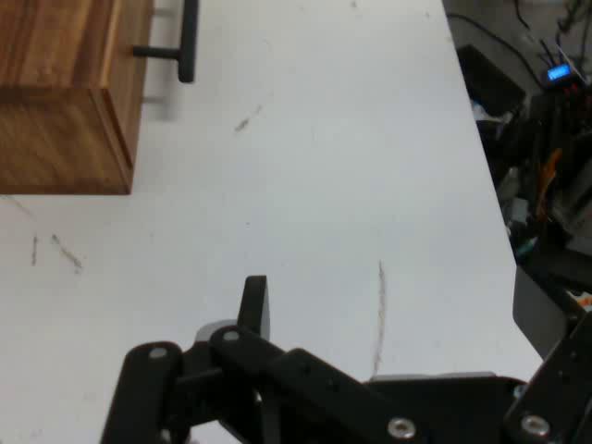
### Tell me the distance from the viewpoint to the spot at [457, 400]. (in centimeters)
I'd say 11.1 centimeters.

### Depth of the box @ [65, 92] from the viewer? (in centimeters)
About 38.6 centimeters from the camera.

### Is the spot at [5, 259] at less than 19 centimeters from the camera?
Nope.

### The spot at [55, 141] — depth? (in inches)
About 16.8 inches from the camera.

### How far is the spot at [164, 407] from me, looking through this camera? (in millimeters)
I'd say 111 millimeters.

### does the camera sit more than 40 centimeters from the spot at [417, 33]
Yep.

